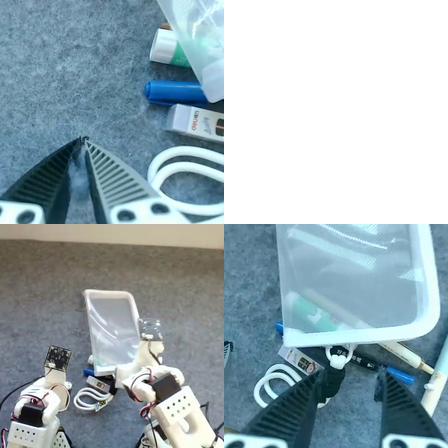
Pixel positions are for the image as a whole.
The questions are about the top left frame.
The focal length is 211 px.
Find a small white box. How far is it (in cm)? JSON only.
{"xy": [201, 123], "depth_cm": 12.3}
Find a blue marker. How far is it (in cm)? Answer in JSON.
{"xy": [175, 92], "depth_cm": 13.0}
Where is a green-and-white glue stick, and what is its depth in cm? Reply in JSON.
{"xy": [168, 48], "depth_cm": 13.1}
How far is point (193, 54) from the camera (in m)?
0.113
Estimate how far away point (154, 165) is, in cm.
12.9
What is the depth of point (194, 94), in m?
0.130
